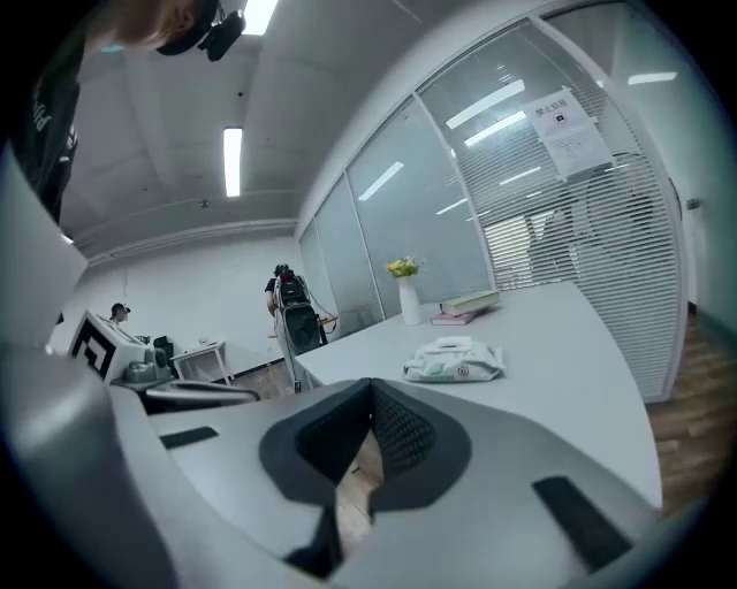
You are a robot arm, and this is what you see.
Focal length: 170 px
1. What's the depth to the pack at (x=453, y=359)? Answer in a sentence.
I'd say 0.30 meters.
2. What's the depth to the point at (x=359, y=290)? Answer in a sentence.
I'd say 2.11 meters.
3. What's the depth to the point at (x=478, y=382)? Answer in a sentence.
I'd say 0.27 meters.
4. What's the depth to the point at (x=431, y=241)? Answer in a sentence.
I'd say 1.21 meters.
